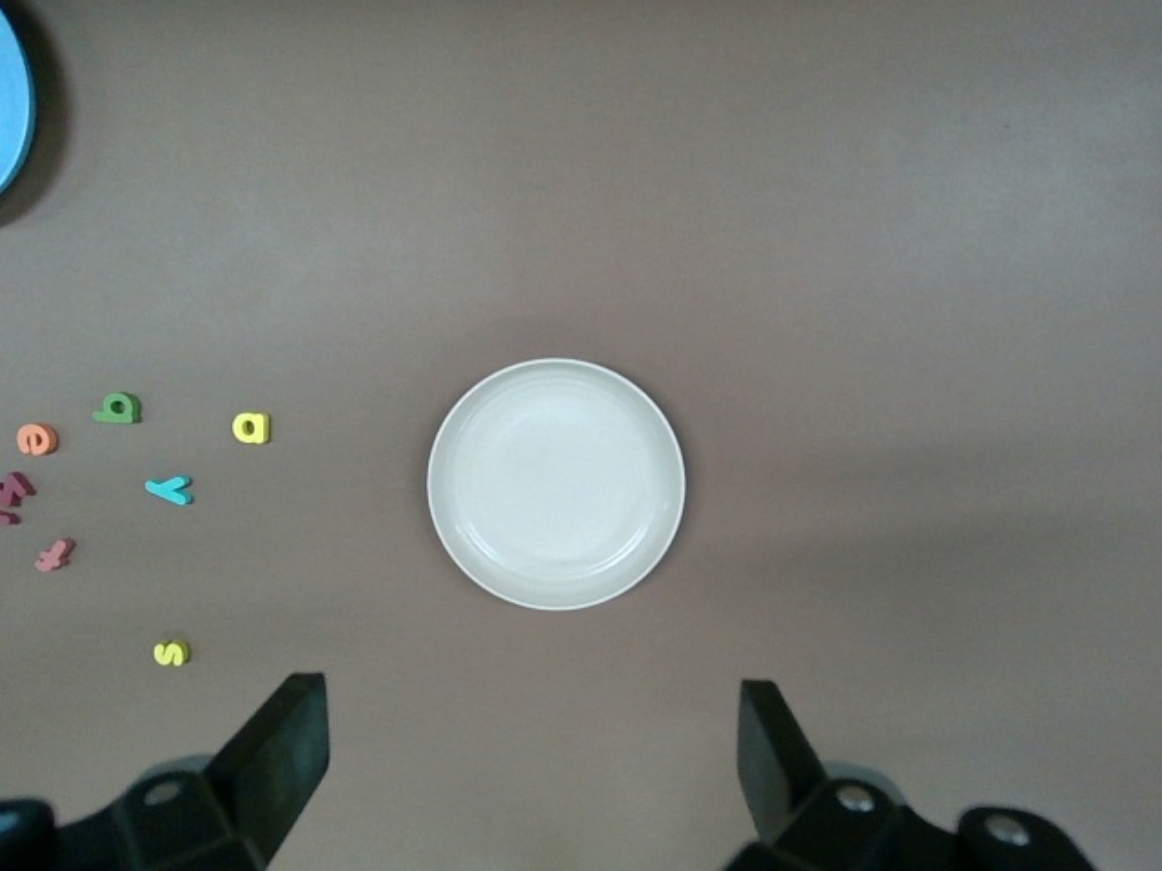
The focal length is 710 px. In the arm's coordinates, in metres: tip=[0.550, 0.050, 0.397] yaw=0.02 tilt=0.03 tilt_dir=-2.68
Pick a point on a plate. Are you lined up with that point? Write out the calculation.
Plate: pixel (554, 467)
Spot straight below the gripper: (582, 448)
Gap right in the picture ≈ -0.022 m
Gap up in the picture ≈ -0.016 m
Picture right, in the arm's axes = (cos(yaw), sin(yaw)) = (cos(0.02), sin(0.02)) = (1.000, 0.020)
Picture up, in the arm's axes = (-sin(yaw), cos(yaw)) = (-0.020, 1.000)
Move = gap right * picture right + gap up * picture up = -0.022 * (1.000, 0.020) + (-0.016) * (-0.020, 1.000) = (-0.022, -0.016) m
Goal = tip + move = (0.550, 0.050) + (-0.022, -0.016) = (0.528, 0.034) m
Distance to move = sqrt((-0.022)^2 + (-0.016)^2) = 0.027 m
Lined up (within 0.02 m)? 0.027 >= 0.02, so no
